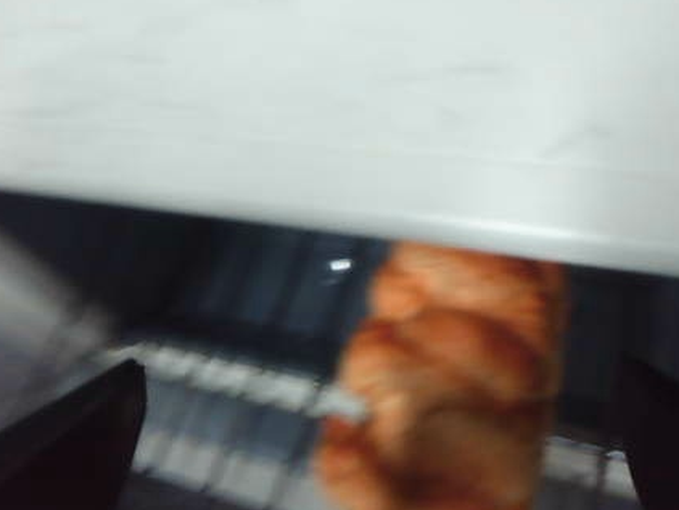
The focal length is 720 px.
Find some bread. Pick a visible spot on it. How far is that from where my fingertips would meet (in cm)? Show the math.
Where the fingertips would meet: at (383, 381), depth ≈ 12.3 cm
Bread: at (448, 388), depth ≈ 17.4 cm
Forward = object depth - fingertip depth = 17.4 - 12.3 = 5.1 cm
Right of the fingertips ≈ 1.6 cm
Down from the fingertips ≈ 1.4 cm
Straight-line distance = sqrt(forward^2 + right^2 + down^2) = sqrt(5.1^2 + 1.6^2 + 1.4^2) = 5.5 cm
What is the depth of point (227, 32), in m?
0.148
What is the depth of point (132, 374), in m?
0.119
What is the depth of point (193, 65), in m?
0.145
